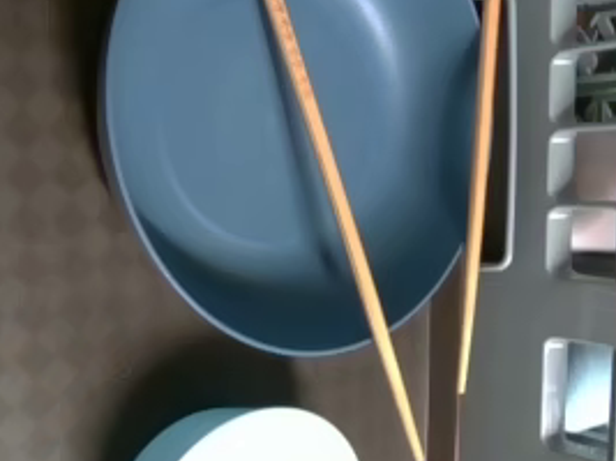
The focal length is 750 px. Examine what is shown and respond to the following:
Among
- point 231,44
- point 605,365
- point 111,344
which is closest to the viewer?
point 111,344

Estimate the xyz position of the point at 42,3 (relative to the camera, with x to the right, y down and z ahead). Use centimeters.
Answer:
(-9.9, -8.5, 28.3)

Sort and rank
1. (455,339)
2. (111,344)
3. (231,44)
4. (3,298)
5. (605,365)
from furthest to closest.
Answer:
(455,339) > (605,365) > (231,44) > (111,344) > (3,298)

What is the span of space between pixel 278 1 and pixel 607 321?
22.3 cm

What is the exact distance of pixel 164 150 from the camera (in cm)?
31.4

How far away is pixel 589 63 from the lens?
1.282ft

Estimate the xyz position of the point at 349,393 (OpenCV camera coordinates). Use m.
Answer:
(0.022, 0.086, 0.390)

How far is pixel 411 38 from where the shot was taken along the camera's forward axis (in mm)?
368

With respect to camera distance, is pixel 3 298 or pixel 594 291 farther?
pixel 594 291

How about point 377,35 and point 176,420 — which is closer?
point 176,420

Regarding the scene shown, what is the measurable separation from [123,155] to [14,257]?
56 millimetres

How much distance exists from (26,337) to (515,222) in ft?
0.850

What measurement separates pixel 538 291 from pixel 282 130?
165mm

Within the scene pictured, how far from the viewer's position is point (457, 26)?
0.362 meters

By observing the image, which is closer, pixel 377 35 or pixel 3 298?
pixel 3 298

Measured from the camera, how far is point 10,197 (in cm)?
27.8

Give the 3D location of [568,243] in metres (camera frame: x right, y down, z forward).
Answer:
(0.137, 0.007, 0.400)

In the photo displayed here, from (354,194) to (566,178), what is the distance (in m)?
0.115

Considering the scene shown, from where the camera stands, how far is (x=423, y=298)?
348mm

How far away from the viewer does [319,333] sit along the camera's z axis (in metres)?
0.326

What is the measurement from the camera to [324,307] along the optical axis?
0.343 m

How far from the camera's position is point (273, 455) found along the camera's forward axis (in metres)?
0.336

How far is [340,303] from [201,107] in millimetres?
108
